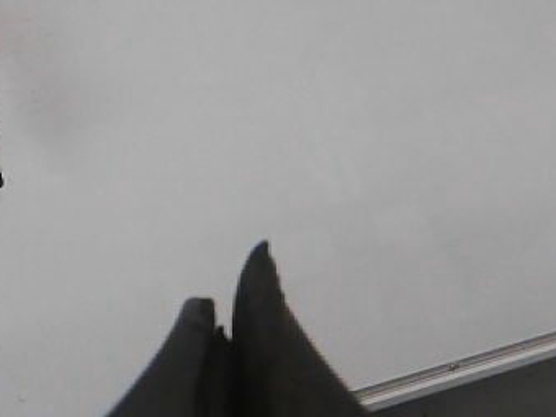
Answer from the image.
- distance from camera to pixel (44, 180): 37.6 cm
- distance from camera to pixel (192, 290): 42.2 cm
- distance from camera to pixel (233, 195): 40.9 cm
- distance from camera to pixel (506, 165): 44.0 cm
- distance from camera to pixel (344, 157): 41.9 cm
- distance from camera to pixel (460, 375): 47.3 cm
